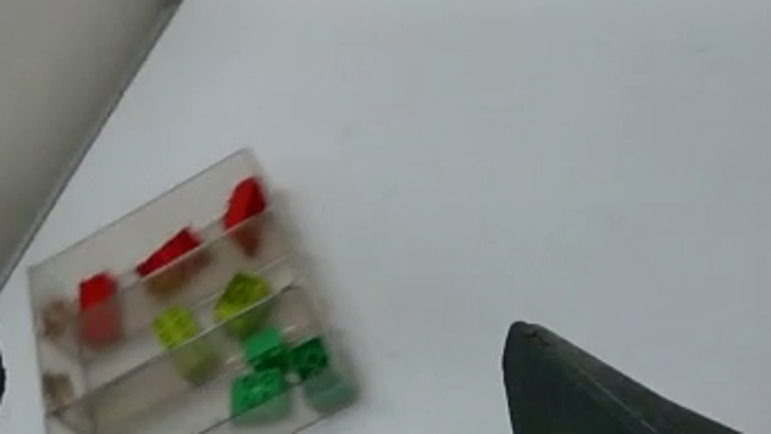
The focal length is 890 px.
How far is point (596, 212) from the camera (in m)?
0.65
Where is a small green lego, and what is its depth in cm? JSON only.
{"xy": [266, 349], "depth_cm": 67.0}
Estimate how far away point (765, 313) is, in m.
0.56
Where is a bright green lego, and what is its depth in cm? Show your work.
Pixel: (246, 293)
Opposite edges: (227, 332), (262, 279)
Apparent span = √((262 − 227)² + (332 − 279)²) = 64 px
Physical span ≈ 5.1 cm
Depth = focal length × physical span ÷ apparent span = 890 × 5.1 ÷ 64 = 70.9 cm
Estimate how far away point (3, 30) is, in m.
0.91
